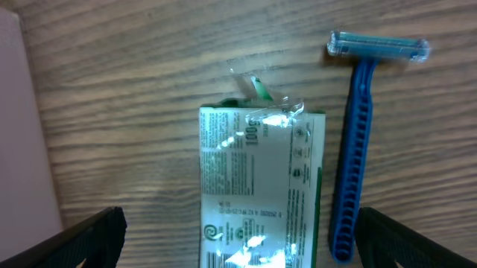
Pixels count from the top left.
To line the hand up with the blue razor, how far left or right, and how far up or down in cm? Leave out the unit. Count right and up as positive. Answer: [+6.5, +6.0]
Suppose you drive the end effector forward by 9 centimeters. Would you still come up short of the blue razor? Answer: Nope
